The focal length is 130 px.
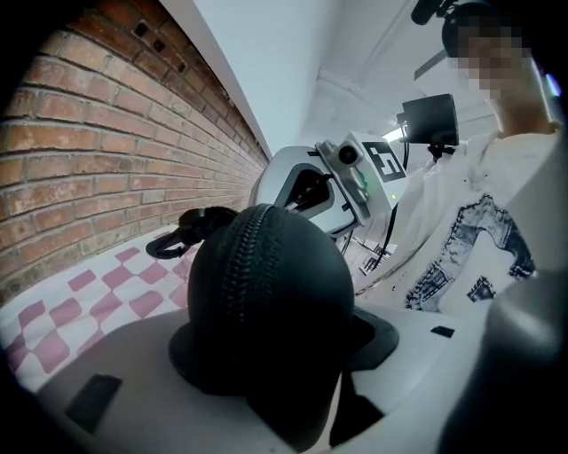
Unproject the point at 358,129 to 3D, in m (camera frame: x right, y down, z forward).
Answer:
(1.406, -1.858, 1.952)

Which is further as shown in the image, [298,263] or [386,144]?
[386,144]

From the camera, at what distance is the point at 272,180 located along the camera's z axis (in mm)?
97

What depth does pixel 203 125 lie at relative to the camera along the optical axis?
464 millimetres

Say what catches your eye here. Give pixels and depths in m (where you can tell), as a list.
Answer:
- case (265, 301)
- zip (241, 265): 0.076 m

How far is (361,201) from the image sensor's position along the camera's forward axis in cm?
12.1

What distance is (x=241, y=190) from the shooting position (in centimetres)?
139.7

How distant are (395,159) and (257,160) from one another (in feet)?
5.06

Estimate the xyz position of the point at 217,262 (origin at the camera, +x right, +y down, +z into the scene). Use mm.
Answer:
(-40, 20, 77)

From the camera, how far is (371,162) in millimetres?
105

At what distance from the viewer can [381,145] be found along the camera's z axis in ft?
0.38

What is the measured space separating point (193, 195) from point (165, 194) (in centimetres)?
20.1

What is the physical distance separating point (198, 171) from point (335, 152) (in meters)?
0.73

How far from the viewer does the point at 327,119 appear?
206.7cm

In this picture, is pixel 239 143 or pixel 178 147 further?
pixel 239 143

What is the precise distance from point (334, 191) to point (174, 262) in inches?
20.63

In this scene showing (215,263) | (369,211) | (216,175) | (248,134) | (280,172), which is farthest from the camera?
(248,134)

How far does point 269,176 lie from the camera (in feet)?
0.32
